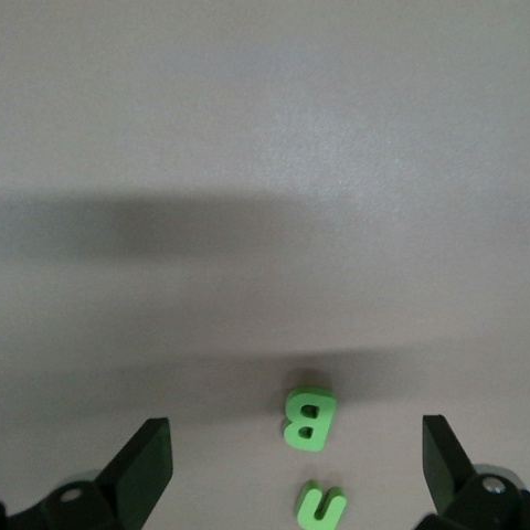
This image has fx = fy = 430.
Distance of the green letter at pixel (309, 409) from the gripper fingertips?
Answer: 0.011 m.
